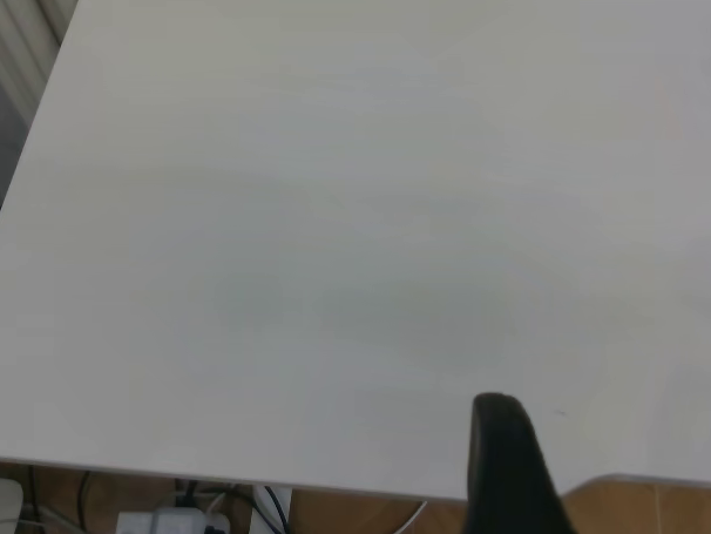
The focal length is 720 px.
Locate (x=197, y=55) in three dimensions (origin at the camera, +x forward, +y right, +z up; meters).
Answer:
(0.624, -0.135, 0.181)

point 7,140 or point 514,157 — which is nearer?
point 514,157

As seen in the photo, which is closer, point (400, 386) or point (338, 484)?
point (338, 484)

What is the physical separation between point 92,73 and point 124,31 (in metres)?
0.053

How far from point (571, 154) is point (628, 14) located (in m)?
0.165

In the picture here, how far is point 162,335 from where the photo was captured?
504 mm

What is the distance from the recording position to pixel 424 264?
20.75 inches

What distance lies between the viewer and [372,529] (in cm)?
142.8

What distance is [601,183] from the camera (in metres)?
0.557

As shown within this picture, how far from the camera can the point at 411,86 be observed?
605 mm

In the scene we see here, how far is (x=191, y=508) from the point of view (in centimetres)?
136.6

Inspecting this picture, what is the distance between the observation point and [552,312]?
1.664ft

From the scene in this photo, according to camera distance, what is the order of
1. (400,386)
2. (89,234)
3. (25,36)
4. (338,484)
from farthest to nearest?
(25,36) → (89,234) → (400,386) → (338,484)

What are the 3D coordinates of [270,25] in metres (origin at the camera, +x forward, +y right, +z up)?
(0.640, -0.075, 0.213)

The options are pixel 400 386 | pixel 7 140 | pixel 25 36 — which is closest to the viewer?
pixel 400 386

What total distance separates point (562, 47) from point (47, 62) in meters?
0.509

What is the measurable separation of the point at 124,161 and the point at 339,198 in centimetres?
17.3

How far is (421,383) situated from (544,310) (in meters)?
0.104

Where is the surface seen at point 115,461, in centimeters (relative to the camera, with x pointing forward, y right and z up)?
(46.3, -15.3, -12.5)

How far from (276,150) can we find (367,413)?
22.7 cm

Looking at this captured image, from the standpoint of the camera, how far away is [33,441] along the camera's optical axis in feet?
1.541

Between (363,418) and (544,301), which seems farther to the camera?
(544,301)

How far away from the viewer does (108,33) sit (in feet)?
2.093
